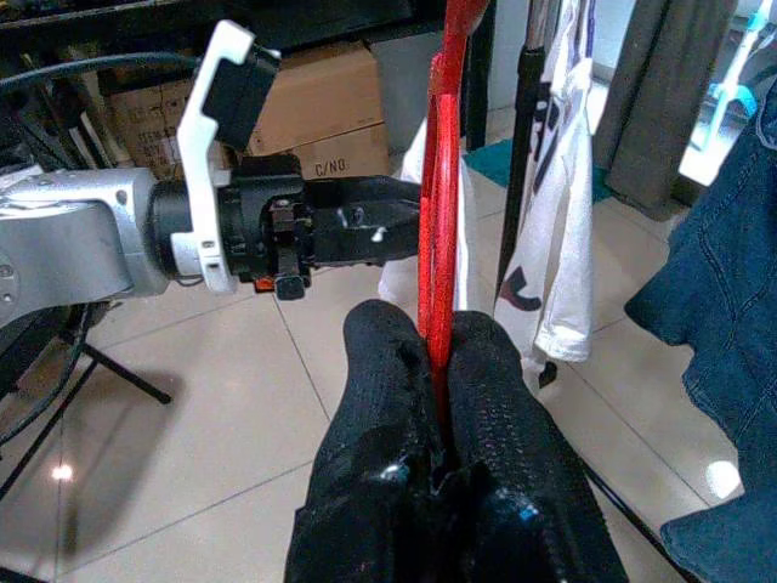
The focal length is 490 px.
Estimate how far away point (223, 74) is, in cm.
18.8
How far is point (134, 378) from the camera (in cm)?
104.3
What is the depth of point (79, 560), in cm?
87.5
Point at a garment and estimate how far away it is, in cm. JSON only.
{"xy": [673, 41], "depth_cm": 111.0}
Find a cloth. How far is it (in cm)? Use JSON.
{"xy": [710, 300], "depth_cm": 48.4}
